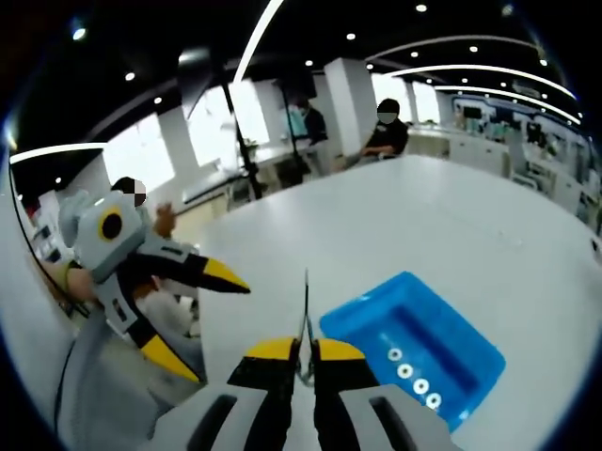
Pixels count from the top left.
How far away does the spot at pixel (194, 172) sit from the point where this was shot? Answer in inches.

134.5 in

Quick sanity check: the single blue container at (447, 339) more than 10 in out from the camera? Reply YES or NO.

NO

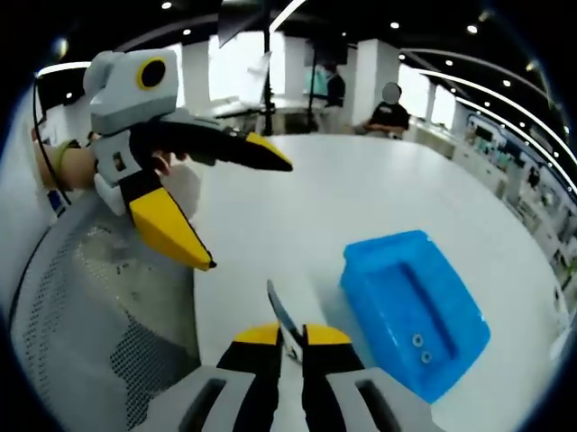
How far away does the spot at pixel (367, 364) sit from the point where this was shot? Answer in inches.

5.4 in

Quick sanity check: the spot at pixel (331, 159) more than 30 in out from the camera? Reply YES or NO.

NO

